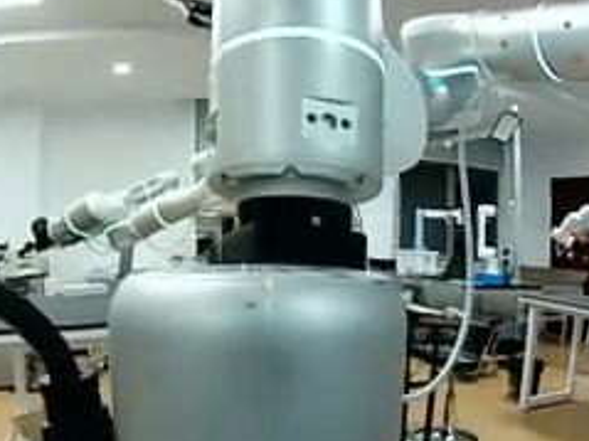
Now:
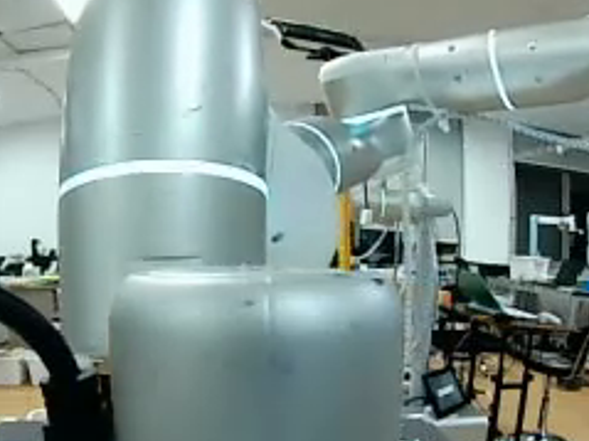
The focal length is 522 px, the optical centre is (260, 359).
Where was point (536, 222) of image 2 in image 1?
[422, 217]
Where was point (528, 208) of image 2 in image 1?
[413, 202]
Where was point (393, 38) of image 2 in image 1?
hidden
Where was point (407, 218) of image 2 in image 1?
hidden
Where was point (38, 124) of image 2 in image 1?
out of view
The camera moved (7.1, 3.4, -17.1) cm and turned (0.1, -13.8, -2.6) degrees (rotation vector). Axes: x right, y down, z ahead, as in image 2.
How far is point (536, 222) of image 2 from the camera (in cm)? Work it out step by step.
In image 1: (422, 217)
Lens distortion: too large to triangulate
Depth by eye ≈ 485.0 cm
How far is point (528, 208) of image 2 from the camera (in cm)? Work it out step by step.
In image 1: (413, 202)
Lens distortion: too large to triangulate
Depth by eye ≈ 506.3 cm
